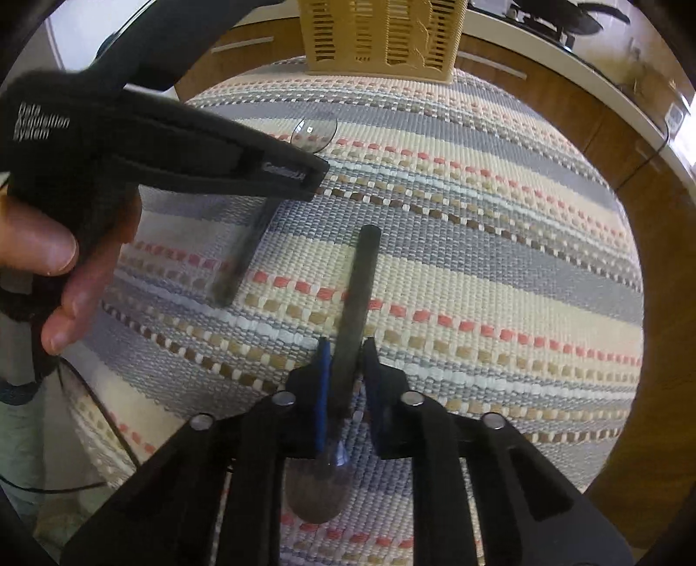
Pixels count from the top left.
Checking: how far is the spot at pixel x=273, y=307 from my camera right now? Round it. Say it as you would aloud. fourteen centimetres
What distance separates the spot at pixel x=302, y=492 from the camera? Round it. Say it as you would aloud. ten centimetres
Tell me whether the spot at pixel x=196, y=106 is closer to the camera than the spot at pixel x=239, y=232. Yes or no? no
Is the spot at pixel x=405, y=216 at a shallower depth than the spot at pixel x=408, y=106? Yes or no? yes
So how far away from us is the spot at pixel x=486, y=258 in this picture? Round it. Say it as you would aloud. fifteen centimetres
